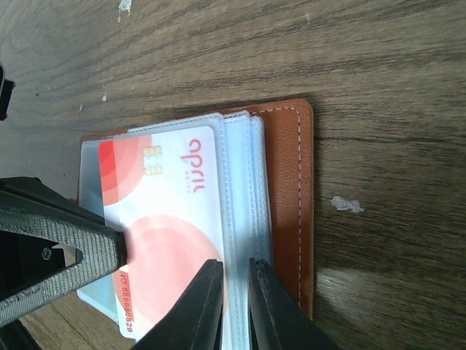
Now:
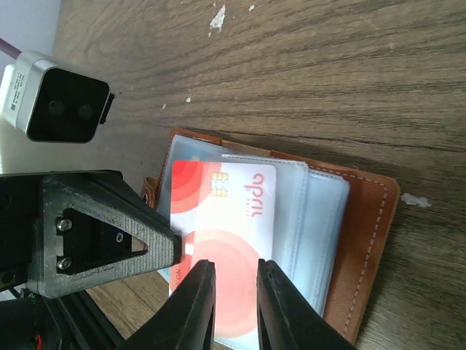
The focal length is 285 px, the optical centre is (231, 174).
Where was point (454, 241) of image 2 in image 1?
[391, 252]
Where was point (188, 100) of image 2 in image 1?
[103, 98]
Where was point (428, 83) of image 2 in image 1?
[350, 60]
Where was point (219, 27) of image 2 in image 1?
[128, 9]
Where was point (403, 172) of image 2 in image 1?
[331, 171]
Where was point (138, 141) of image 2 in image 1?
[59, 149]
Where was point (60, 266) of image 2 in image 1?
out of view
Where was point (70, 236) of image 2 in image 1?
out of view
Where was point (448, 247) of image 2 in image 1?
[385, 260]
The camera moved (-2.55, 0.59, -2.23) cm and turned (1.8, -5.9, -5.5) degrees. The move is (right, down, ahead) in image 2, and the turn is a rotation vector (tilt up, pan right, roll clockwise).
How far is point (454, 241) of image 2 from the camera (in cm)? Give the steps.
Same point in image 1: (391, 252)
Lens distortion: small
With the camera's turn undone = (391, 252) rotated by (-1.8, 5.9, 5.5) degrees = (424, 285)
Disparity in y = 285 - 241 = 44 px
Pixels from centre = 285 - 174 = 111 px
Depth = (focal length · move down - pixels from centre · move ahead) / disparity = (285 · 0.59 - 111 · (-2.23)) / 44 = (168.15 - (-247.53)) / 44 = 415.68 / 44 = 9.4 cm
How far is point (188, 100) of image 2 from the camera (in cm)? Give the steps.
Same point in image 1: (103, 98)
Lens distortion: small
With the camera's turn undone = (103, 98) rotated by (-1.8, 5.9, 5.5) degrees = (145, 100)
Disparity in x = 145 - 188 = -43 px
Pixels from centre = 145 - 231 = -86 px
Depth = (focal length · move right - pixels from centre · move ahead) / disparity = (285 · (-2.55) - (-86) · (-2.23)) / (-43) = (-726.75 - 191.78) / (-43) = -918.53 / (-43) = 21.4 cm
